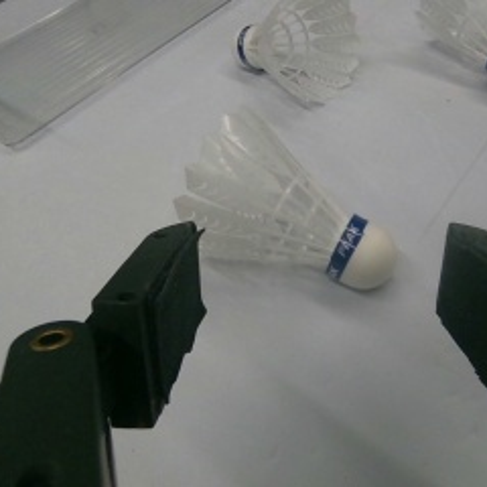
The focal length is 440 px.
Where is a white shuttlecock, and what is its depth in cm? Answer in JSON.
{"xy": [268, 218], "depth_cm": 15.7}
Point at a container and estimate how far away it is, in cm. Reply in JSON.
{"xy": [7, 57], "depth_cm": 35.8}
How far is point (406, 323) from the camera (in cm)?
16.2
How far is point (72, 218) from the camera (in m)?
0.227
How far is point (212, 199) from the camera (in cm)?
15.5
